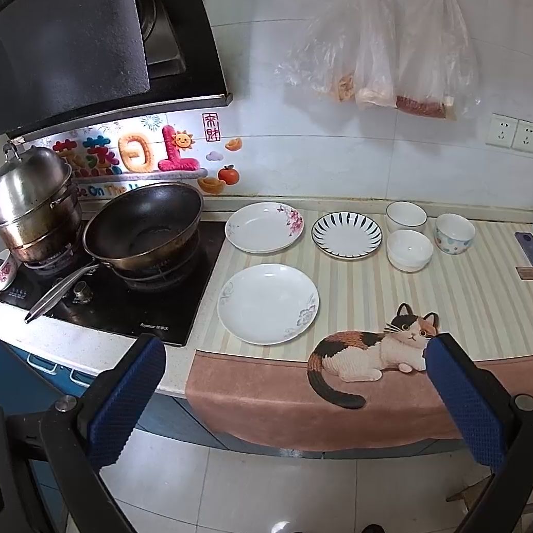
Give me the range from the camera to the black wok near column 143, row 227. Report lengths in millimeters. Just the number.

753

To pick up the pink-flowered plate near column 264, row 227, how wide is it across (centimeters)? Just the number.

21.0

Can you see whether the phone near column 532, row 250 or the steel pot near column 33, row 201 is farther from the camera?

phone

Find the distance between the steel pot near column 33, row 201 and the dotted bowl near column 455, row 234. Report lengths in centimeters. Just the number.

109.5

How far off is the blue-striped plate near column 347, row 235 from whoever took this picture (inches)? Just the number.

32.2

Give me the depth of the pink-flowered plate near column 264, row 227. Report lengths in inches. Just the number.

33.5

